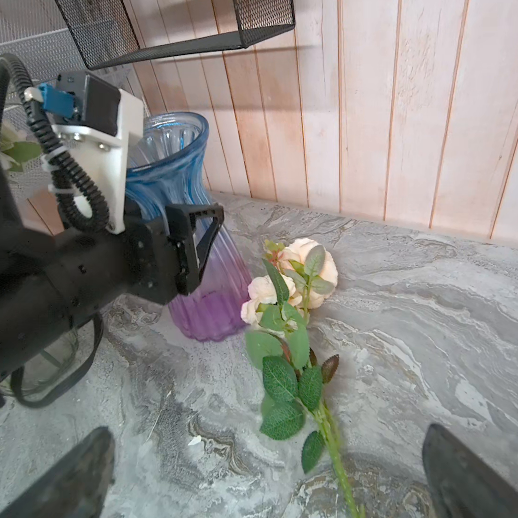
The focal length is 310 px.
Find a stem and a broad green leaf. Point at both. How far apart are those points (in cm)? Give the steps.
Stem: pixel (323, 418), depth: about 28.2 cm
Broad green leaf: pixel (283, 422), depth: about 29.0 cm
Gap across the image: about 3.7 cm
Depth gap = 29.0 - 28.2 = 0.8 cm
Total distance = sqrt(gap across the image^2 + depth gap^2) = sqrt(3.7^2 + 0.8^2) = 3.8 cm
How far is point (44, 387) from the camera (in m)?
0.376
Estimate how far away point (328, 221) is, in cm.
51.3
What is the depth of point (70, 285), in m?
0.191
